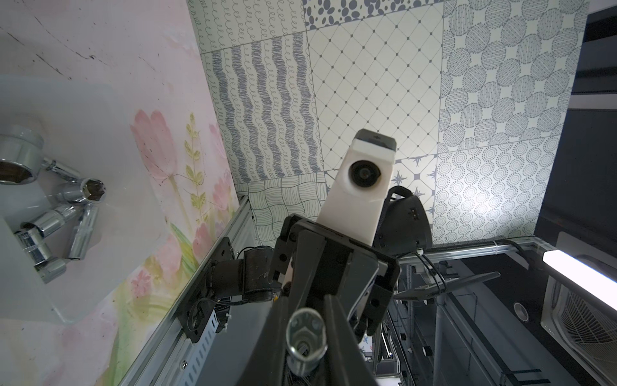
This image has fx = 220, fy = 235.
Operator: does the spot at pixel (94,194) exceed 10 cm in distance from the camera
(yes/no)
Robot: yes
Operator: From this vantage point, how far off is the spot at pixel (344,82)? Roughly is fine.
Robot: 59 cm
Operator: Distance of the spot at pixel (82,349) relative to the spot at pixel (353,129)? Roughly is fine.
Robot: 64 cm
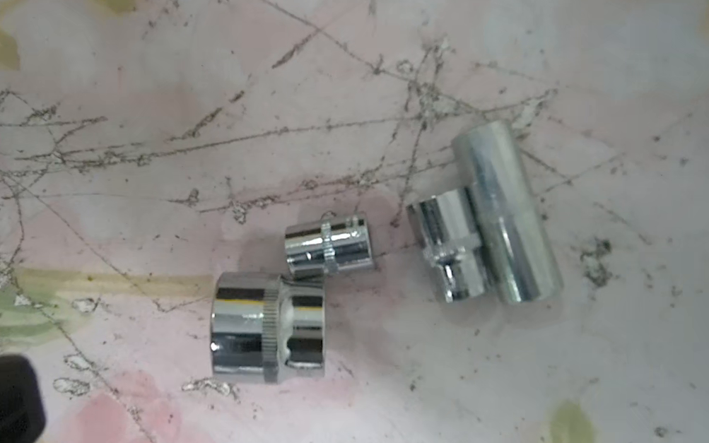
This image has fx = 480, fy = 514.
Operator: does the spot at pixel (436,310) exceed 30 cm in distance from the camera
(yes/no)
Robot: no
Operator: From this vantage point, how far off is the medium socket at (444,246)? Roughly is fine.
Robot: 14 cm
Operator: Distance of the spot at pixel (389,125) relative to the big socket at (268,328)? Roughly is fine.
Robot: 7 cm
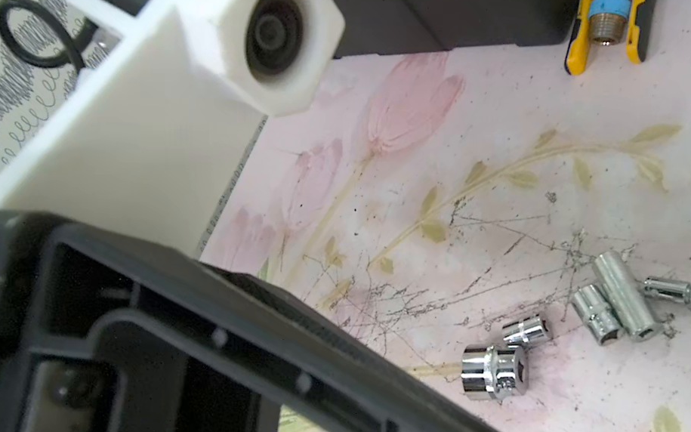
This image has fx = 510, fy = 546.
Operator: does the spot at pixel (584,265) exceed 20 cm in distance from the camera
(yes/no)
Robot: yes
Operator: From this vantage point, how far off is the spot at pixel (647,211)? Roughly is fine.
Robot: 28 cm
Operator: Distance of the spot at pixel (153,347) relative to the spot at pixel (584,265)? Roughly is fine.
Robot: 26 cm
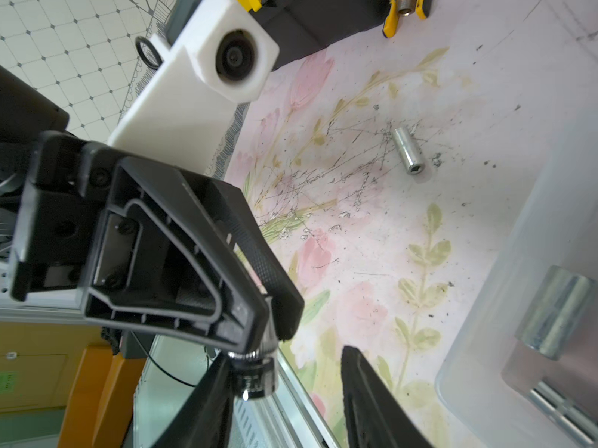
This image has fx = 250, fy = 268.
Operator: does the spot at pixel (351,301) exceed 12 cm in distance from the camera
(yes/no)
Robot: yes
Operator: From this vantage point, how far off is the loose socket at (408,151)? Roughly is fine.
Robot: 25 cm
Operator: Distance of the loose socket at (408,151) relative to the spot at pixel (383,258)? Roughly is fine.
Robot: 10 cm
